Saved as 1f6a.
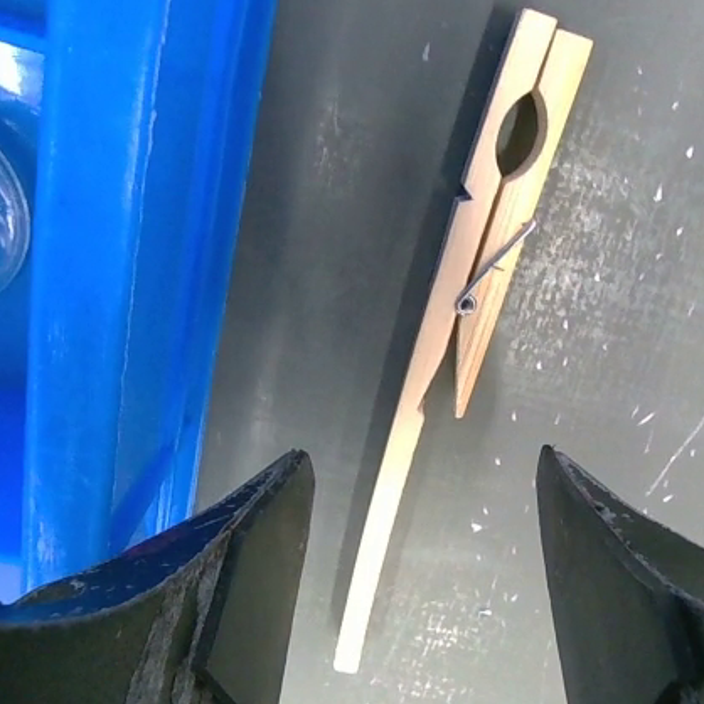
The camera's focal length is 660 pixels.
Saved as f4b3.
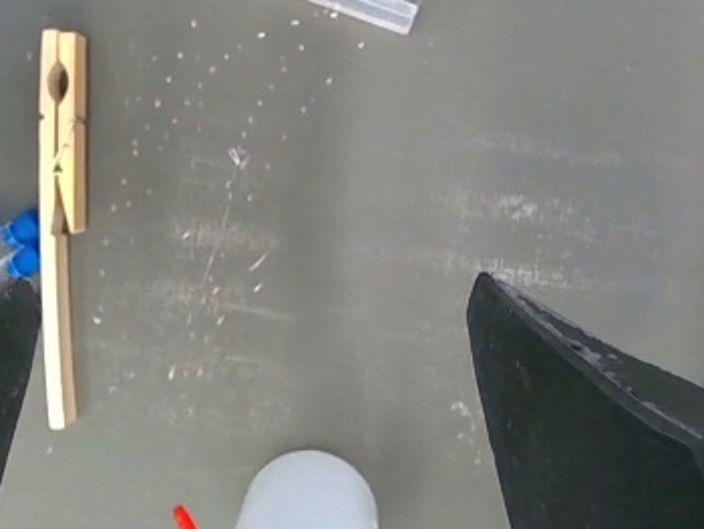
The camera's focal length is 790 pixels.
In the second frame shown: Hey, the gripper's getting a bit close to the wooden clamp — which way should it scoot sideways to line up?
left
